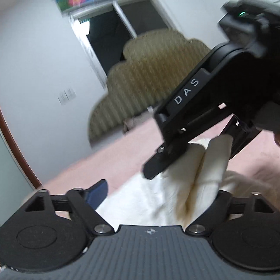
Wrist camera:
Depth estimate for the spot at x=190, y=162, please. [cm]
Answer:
I'd say 11.5 cm.
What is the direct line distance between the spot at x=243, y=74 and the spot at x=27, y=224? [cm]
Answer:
~14.4 cm
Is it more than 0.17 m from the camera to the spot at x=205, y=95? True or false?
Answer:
false
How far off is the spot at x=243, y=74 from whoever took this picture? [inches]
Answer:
Around 3.1 in.
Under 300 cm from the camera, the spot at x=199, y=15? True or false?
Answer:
true
